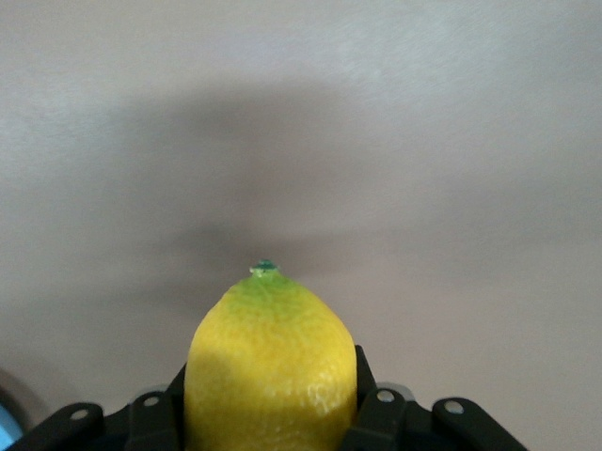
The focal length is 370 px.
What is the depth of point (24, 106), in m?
0.25
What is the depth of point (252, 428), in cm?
9.9
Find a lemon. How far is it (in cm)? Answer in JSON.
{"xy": [270, 381], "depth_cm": 10.3}
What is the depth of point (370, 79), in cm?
23.0
